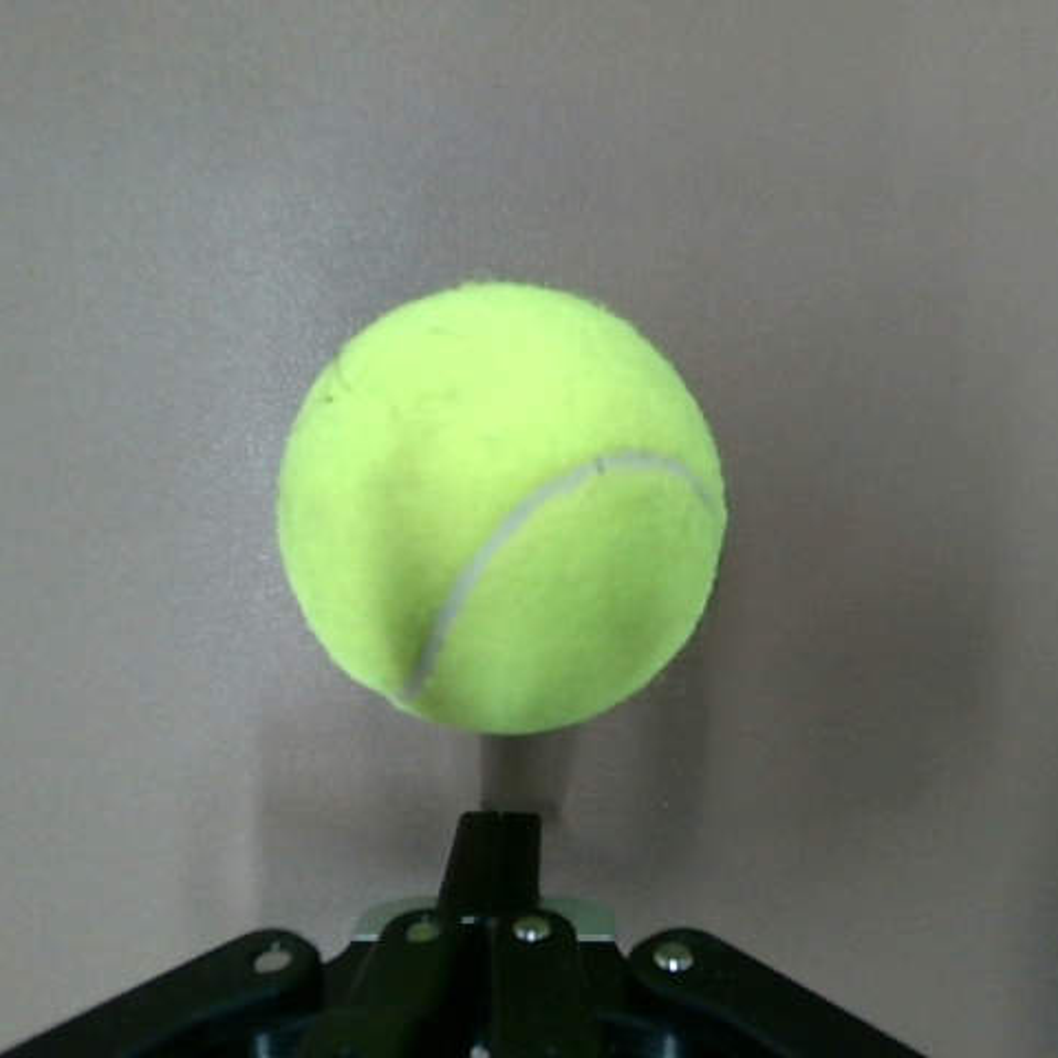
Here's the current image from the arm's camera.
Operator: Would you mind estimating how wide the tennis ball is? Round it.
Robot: approximately 6 centimeters
